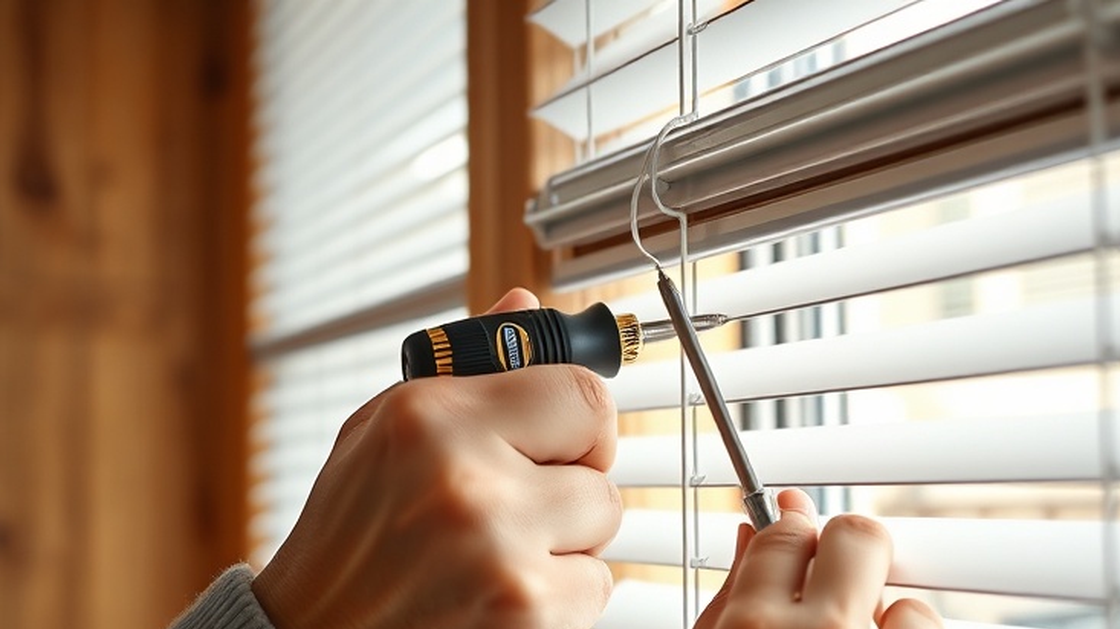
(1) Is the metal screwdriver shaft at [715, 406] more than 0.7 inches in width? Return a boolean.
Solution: false
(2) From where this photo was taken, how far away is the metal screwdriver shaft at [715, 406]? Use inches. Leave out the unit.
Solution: 28.8
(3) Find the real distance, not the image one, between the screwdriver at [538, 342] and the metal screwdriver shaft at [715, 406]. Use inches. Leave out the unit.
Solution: 4.1
